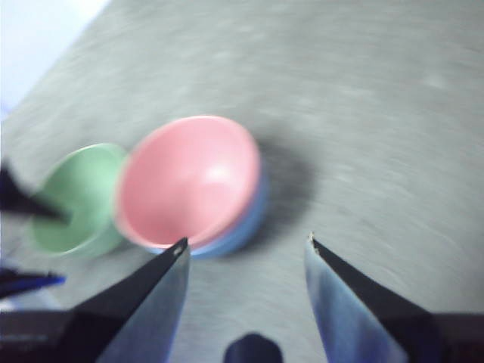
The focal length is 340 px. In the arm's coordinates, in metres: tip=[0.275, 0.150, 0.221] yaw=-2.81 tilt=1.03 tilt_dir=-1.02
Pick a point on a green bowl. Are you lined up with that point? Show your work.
Green bowl: pixel (79, 185)
Spot straight below the gripper: (325, 347)
Offset right in the image ≈ -0.316 m
Offset up in the image ≈ 0.218 m
Image right, in the arm's axes = (cos(yaw), sin(yaw)) = (cos(-2.81), sin(-2.81)) = (-0.946, -0.326)
Image up, in the arm's axes = (-sin(yaw), cos(yaw)) = (0.326, -0.946)
Move = offset right · image right + offset up · image up = -0.316 · (-0.946, -0.326) + 0.218 · (0.326, -0.946) = (0.370, -0.103) m
Target = tip + move = (0.275, 0.150) + (0.370, -0.103) = (0.645, 0.047) m
Length of the move = √(0.370² + (-0.103)²) = 0.384 m
Lined up (within 0.02 m)? 0.384 ≥ 0.02, so no
